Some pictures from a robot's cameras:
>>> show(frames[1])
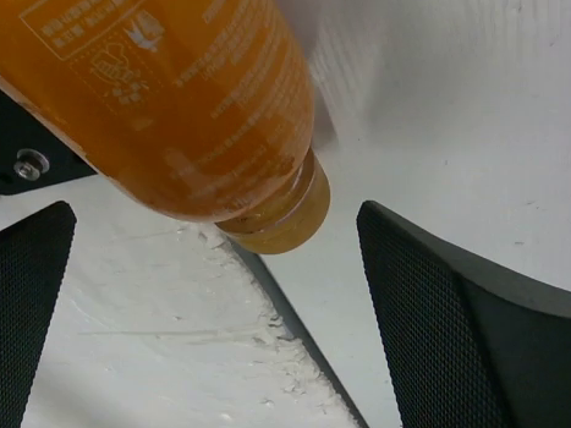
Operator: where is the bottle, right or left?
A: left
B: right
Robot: A: left
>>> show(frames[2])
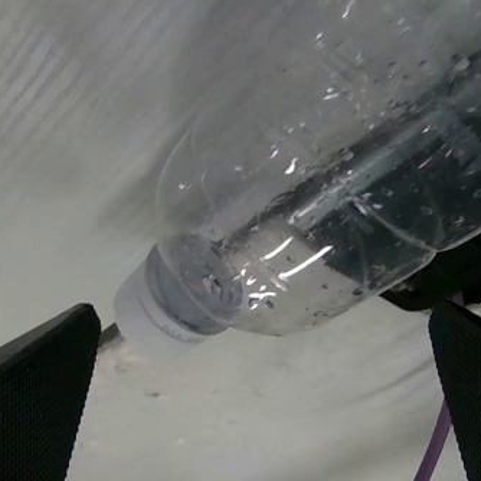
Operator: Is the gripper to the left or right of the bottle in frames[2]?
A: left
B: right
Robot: A: left
